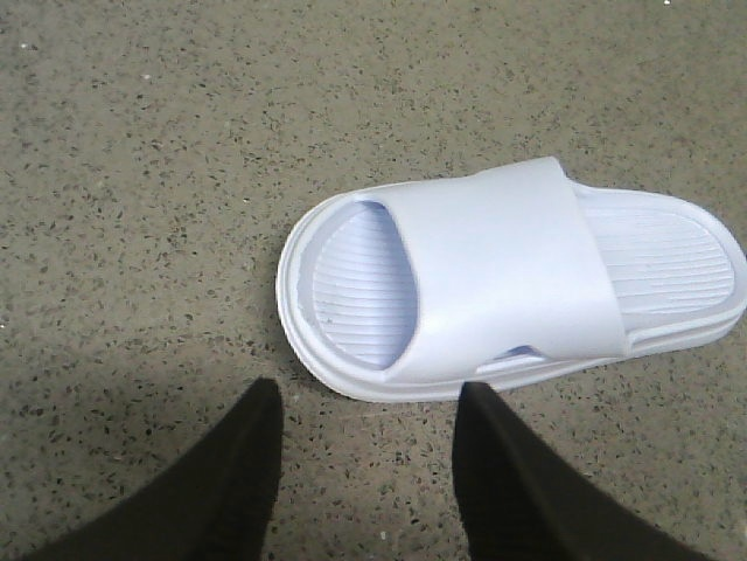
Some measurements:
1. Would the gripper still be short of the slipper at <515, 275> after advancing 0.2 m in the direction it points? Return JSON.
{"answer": false}
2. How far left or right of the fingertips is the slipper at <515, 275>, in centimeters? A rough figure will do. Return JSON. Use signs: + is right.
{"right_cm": 6}
